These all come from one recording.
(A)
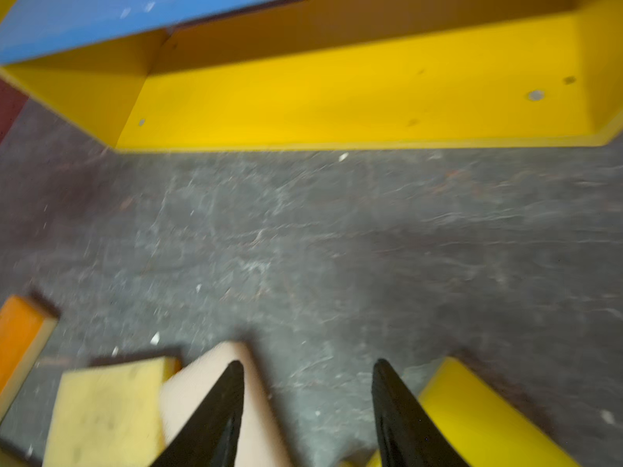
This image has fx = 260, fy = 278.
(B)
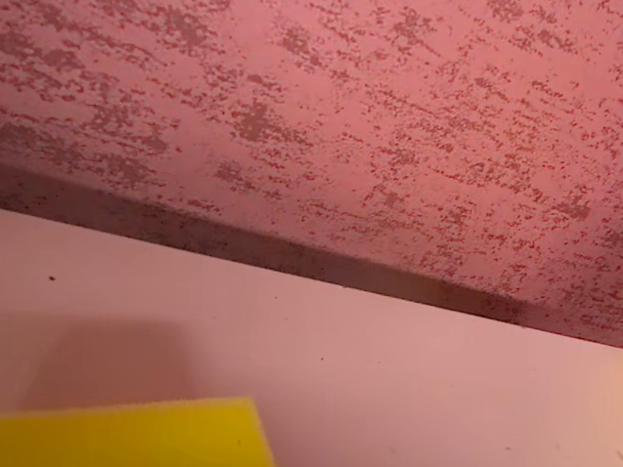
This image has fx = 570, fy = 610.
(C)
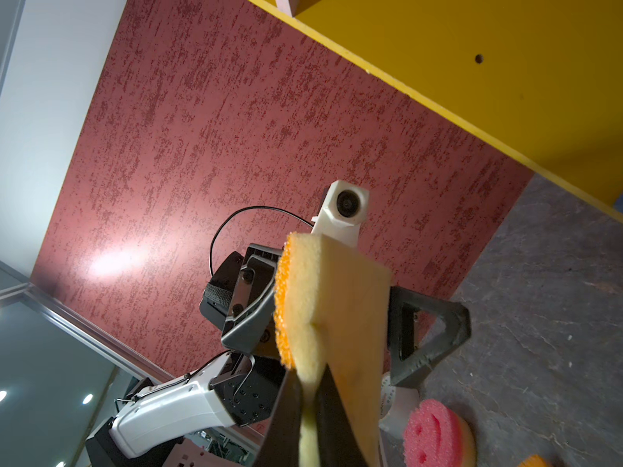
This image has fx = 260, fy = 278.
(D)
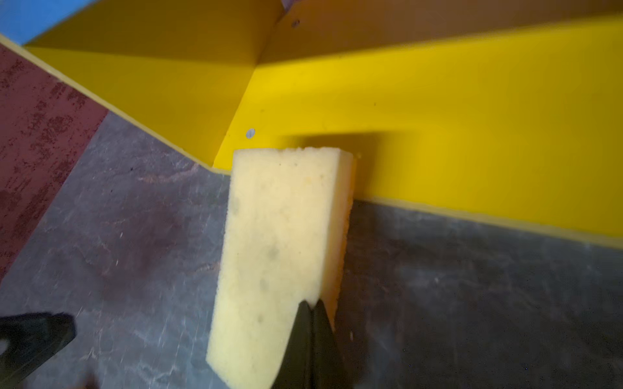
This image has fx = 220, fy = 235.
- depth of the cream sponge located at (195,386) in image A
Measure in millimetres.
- 196mm.
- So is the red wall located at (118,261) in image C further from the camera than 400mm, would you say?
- Yes.
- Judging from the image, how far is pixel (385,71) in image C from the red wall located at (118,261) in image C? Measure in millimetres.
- 766mm.
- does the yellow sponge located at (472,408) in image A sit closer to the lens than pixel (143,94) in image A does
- Yes.
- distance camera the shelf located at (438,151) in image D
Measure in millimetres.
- 125mm.
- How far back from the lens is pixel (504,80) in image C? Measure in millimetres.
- 182mm.
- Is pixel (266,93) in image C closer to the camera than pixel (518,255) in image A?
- No.
